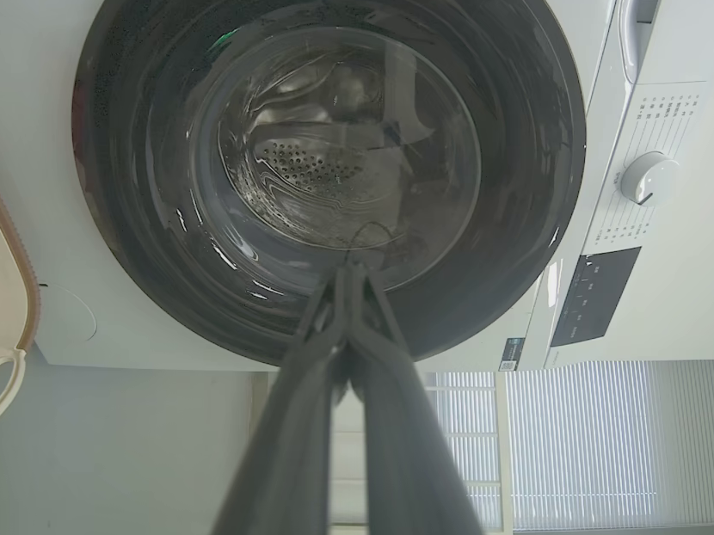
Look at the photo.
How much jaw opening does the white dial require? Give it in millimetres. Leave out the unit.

53

